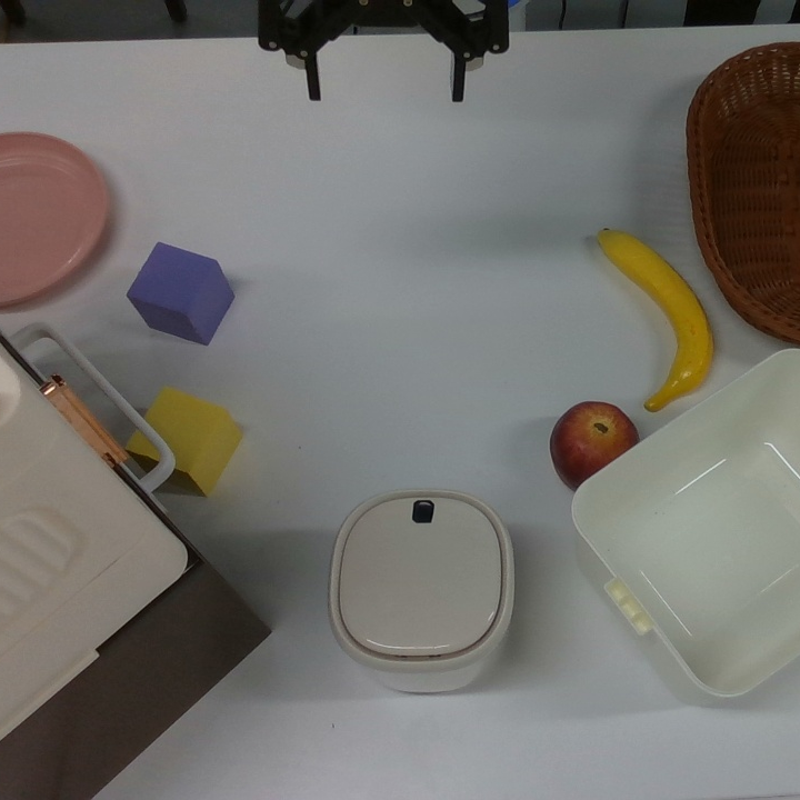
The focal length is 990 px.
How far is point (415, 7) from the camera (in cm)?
57.0
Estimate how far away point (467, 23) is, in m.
0.618
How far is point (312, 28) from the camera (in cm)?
58.4
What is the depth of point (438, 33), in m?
0.593
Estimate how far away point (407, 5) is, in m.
0.568
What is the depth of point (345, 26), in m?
0.580
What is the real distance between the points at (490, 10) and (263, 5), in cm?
13.0
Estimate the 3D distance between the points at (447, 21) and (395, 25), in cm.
3.1
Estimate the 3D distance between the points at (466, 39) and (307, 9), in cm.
9.7
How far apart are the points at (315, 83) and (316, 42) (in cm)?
3.6
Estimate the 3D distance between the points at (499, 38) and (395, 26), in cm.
6.4
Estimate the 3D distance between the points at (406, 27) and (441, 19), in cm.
2.4
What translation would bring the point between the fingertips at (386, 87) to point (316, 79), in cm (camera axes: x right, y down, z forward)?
-4.1, 0.2, -2.2
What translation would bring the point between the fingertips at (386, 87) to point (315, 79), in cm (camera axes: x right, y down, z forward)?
-4.2, 0.2, -2.2
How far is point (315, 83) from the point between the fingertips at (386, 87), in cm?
4.8
